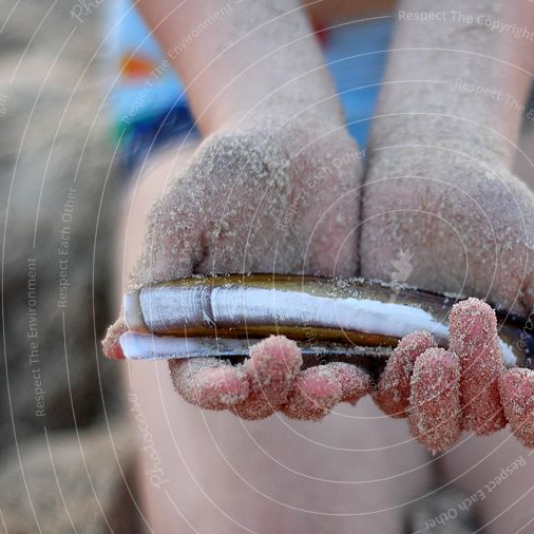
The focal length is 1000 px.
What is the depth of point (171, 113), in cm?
40.8
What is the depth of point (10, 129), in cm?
41.8
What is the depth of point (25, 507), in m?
0.421
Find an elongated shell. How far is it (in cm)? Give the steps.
Position in the image: (298, 319)
Endpoints: (127, 312), (532, 325)
Apparent span = √((532 - 127)² + (325 - 312)²) = 405 px
Physical span ≈ 14.0 cm
Depth = focal length · physical span / apparent span = 1000 · 14.0 / 405 = 34.6 cm
